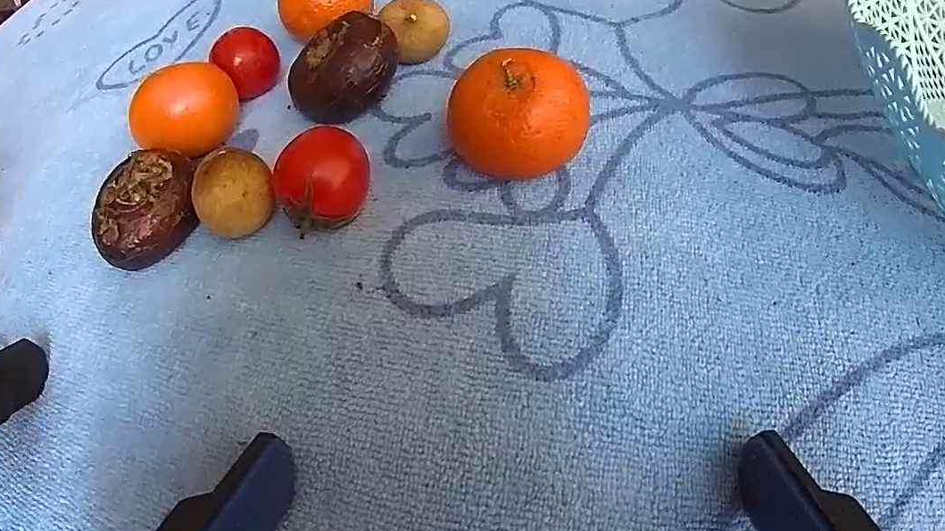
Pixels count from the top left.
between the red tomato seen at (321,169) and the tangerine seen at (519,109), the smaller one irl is the red tomato.
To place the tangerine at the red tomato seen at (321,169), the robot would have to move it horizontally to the left in the image.
